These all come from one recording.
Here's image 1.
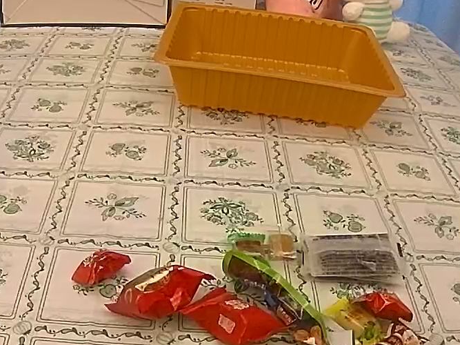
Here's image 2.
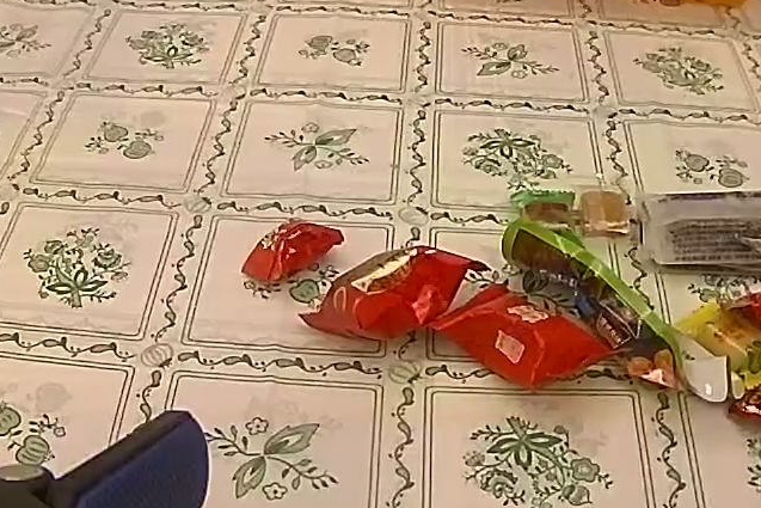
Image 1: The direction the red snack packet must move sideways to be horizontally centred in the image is right.
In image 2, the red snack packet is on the right.
